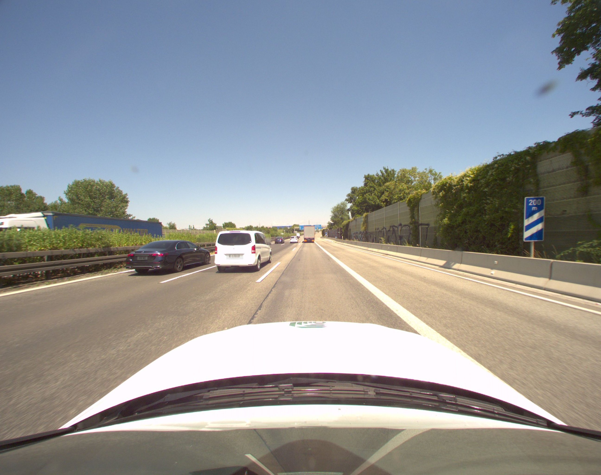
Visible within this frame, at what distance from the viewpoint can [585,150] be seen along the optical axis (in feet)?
22.8

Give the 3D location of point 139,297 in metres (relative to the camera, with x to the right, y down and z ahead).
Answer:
(-4.36, 1.59, 5.94)

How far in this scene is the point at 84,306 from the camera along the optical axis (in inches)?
206

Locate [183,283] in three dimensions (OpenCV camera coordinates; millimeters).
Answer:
(-4163, 1601, 7712)

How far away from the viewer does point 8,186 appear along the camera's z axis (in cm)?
3358

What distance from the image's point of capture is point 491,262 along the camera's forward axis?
8.19 m

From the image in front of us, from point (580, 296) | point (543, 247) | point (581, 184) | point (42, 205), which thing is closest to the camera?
point (580, 296)

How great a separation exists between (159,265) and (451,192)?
51.0 ft

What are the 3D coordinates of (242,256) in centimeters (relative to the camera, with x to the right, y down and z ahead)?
(-229, 74, 825)

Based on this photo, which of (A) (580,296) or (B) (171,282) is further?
(B) (171,282)

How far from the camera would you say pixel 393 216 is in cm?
2256

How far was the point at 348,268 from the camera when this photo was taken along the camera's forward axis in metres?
10.6

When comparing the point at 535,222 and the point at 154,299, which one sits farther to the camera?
the point at 535,222

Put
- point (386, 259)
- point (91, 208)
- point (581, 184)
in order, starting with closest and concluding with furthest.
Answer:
point (581, 184)
point (386, 259)
point (91, 208)

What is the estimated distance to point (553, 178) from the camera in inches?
310

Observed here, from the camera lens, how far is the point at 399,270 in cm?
977

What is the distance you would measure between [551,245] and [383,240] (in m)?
15.5

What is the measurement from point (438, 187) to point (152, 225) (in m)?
32.8

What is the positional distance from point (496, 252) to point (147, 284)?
1364 cm

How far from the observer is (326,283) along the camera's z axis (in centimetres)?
719

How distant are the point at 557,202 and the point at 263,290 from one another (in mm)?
10382

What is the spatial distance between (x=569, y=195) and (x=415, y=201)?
1009 centimetres

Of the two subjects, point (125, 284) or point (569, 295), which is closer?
point (569, 295)
